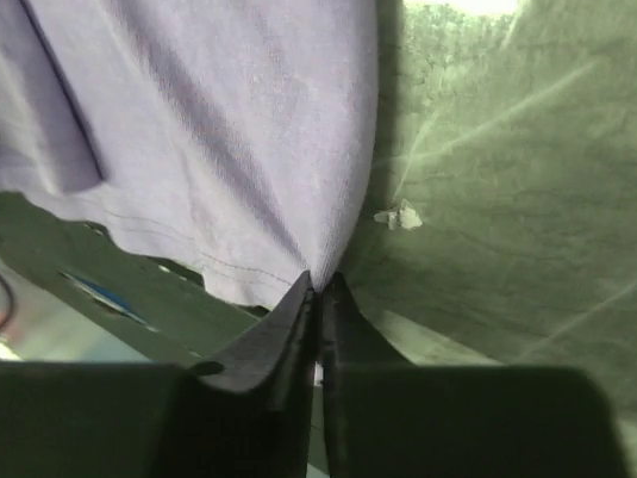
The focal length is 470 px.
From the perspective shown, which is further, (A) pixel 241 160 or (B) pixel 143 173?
(B) pixel 143 173

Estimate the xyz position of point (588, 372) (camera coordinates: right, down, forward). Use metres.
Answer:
(0.067, 0.033, 0.114)

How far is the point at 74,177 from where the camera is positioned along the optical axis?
0.646 ft

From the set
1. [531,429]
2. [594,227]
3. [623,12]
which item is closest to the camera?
[531,429]

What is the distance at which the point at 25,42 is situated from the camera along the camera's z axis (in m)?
0.172

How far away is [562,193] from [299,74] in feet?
0.207

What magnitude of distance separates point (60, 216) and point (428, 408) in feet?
0.870

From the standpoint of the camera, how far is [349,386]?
33 millimetres

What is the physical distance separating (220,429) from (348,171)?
0.079 m

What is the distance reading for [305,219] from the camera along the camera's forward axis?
0.134 meters

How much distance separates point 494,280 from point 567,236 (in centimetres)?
2.3

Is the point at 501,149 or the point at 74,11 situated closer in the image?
the point at 501,149

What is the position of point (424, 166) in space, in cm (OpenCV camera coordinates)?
(2.4, -1.7, 10.6)

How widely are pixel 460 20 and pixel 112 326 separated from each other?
33.0 centimetres

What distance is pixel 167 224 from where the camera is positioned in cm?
19.4

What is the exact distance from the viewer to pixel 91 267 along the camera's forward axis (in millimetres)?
297

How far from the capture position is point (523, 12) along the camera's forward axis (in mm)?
75

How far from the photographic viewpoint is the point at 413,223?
0.119 metres

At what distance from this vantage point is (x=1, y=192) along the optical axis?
311 mm

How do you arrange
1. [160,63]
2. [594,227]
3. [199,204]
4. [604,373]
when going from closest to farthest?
1. [594,227]
2. [604,373]
3. [160,63]
4. [199,204]

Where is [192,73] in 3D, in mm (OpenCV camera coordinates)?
(-36, -47, 132)

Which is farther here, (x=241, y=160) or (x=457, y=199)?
(x=241, y=160)

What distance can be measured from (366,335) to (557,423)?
6.2 centimetres
